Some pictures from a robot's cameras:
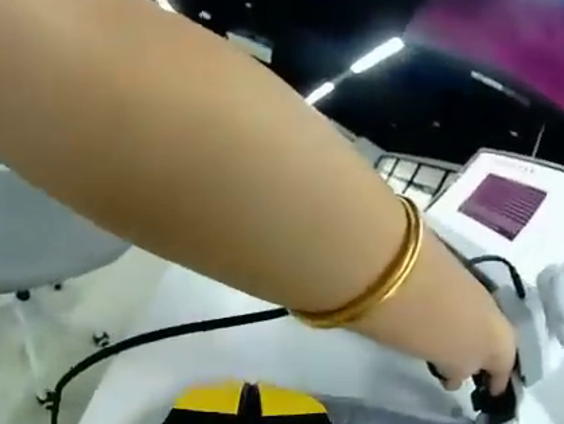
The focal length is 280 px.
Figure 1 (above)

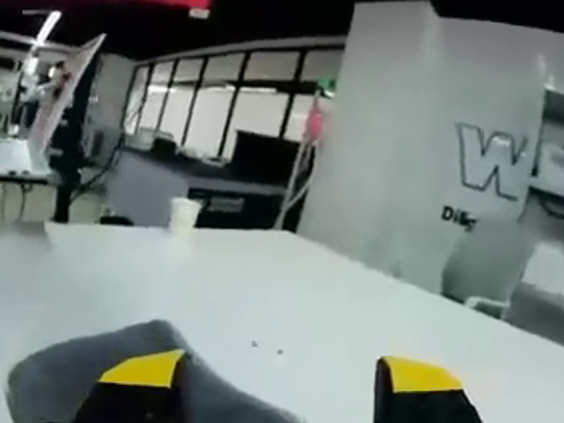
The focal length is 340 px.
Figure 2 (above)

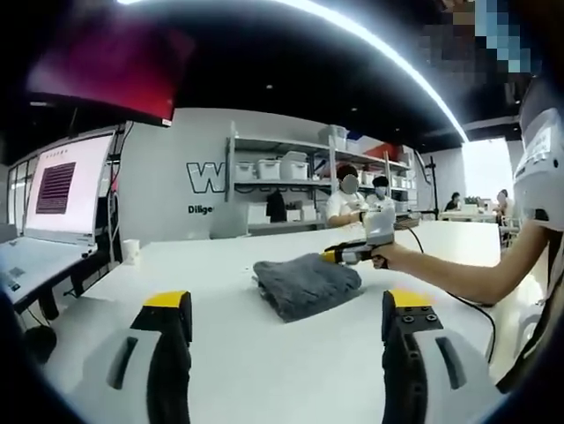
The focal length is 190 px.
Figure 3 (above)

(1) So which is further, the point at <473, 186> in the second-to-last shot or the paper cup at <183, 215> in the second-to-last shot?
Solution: The point at <473, 186> in the second-to-last shot is further away.
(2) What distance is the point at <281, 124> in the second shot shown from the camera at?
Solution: Looks like 395.5 centimeters.
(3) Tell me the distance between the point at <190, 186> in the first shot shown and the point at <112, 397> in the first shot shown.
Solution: Estimated: 9.0 centimeters.
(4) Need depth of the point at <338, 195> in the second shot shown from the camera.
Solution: Depth: 296.0 centimeters.
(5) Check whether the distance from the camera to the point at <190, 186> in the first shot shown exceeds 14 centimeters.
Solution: nope
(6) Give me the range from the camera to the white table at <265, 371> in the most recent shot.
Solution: I'd estimate 16.1 centimeters.
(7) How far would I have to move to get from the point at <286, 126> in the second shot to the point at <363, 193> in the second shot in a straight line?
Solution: I get 154.5 centimeters.
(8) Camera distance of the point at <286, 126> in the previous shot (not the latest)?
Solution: Approximately 391.8 centimeters.
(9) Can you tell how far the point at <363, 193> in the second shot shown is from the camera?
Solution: Roughly 281.0 centimeters from the viewpoint.
